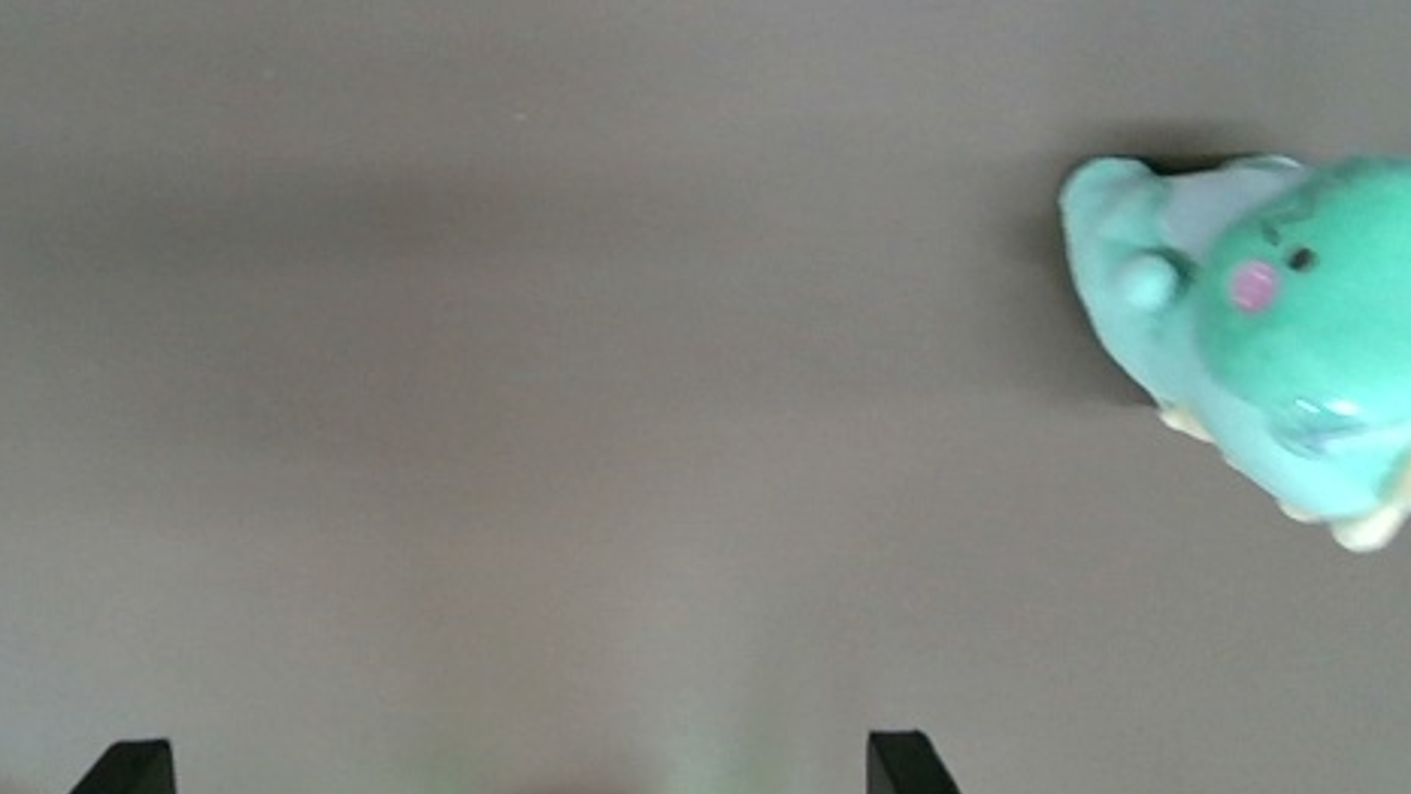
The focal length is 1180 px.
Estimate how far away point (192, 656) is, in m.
0.650
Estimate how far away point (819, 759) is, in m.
0.672
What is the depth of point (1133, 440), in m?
0.575
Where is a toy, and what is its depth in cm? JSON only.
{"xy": [1342, 322], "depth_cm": 36.5}
